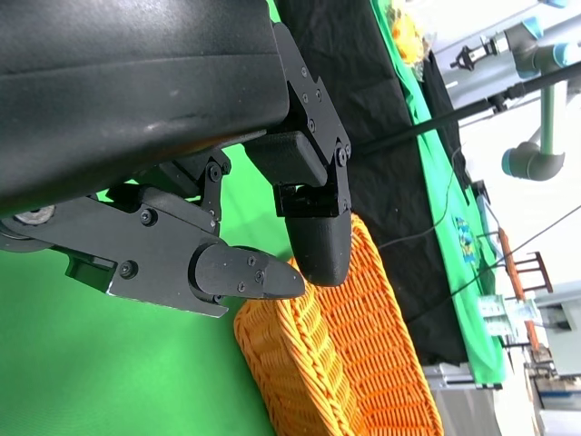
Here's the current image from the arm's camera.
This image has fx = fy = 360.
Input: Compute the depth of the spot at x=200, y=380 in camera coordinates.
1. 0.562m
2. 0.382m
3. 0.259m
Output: 3
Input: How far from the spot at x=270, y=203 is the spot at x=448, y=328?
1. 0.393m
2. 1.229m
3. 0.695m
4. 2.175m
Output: 3
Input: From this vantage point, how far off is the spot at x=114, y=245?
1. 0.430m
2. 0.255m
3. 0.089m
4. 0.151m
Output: 3
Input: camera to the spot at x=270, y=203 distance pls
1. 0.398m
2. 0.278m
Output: 1
